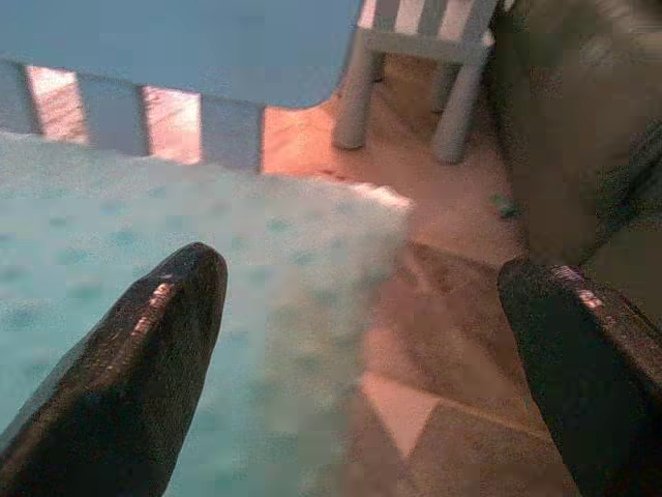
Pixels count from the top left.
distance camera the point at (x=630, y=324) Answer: The depth is 6.6 centimetres.
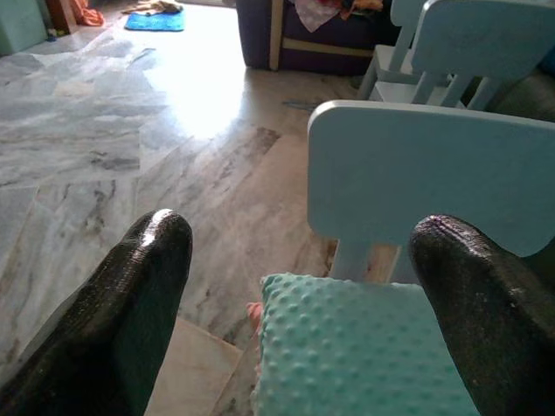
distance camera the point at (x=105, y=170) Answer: The depth is 130.5 centimetres.
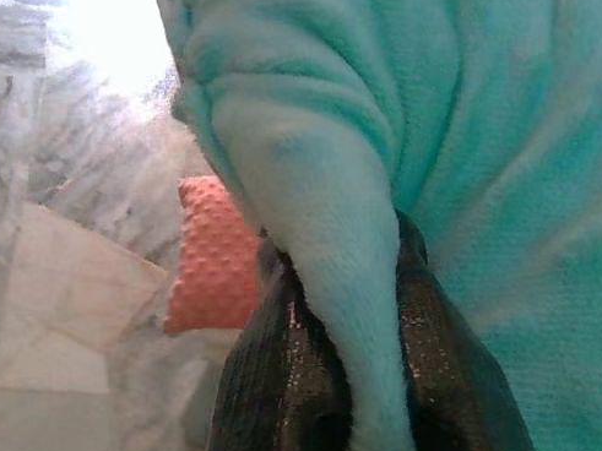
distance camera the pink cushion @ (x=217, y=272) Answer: The depth is 62.1 centimetres.
